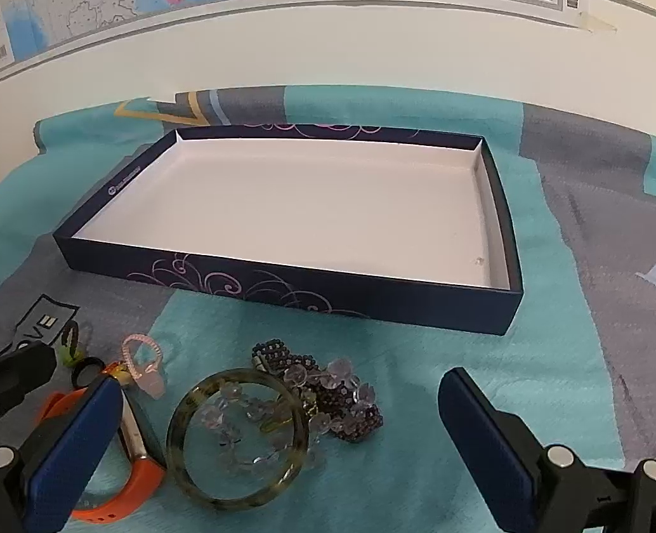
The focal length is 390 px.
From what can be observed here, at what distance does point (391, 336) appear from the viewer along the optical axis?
19.3 centimetres

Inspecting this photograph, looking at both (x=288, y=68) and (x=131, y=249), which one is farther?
(x=288, y=68)

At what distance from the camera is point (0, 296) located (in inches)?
8.74

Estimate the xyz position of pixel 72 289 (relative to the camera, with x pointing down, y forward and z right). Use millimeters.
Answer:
(16, 228, -177)

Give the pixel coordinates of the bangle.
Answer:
(238, 441)

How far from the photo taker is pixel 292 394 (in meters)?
0.149

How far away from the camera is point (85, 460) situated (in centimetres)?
7.2

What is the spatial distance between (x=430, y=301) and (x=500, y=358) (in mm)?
47

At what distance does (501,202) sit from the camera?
233 millimetres

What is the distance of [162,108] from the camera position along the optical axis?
0.425 m

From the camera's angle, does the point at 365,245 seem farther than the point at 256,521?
Yes

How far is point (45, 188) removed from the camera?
14.18 inches

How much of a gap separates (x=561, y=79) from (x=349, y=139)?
24.5 cm

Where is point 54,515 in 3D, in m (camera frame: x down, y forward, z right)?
(0.052, 0.052, -0.054)

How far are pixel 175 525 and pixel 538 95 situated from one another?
45.5 centimetres

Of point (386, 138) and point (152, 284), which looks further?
point (386, 138)

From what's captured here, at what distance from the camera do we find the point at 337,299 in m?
0.196

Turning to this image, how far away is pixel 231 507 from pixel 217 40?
44.0 centimetres
